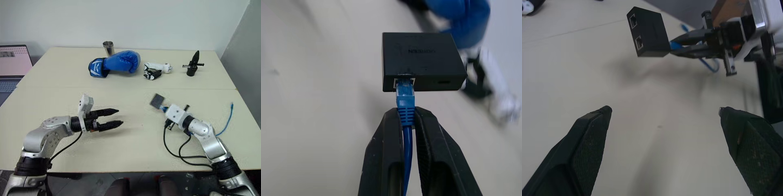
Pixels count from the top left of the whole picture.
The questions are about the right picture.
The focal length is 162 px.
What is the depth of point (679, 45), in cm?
23.1
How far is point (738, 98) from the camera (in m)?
0.373
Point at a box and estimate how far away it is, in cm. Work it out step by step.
Position in the image: (647, 31)
Edges: (642, 8), (655, 56)
Span in pixels = √((655 − 642)² + (56 − 8)²) = 50 px
Physical span ≈ 6.0 cm
Depth = focal length × physical span / span in pixels = 162 × 6.0 / 50 = 19.4 cm
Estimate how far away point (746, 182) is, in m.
0.074
